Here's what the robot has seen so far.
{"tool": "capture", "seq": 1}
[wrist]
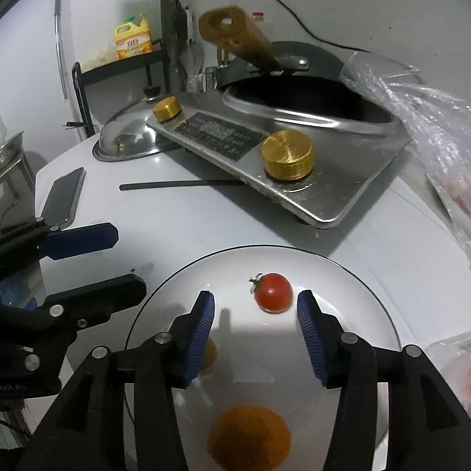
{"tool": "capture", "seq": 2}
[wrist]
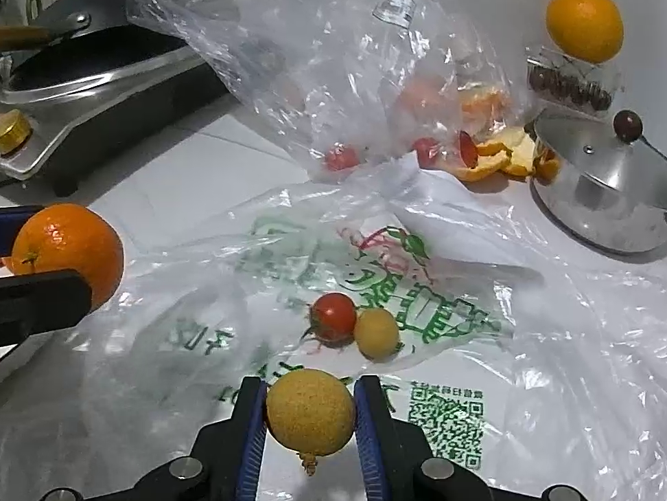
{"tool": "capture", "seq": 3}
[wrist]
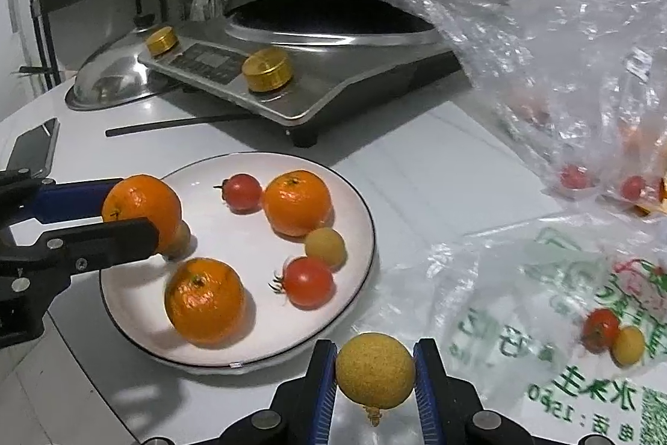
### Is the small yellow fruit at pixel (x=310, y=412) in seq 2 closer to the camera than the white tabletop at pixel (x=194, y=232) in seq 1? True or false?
true

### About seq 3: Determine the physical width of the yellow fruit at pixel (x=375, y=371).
around 2.5 cm

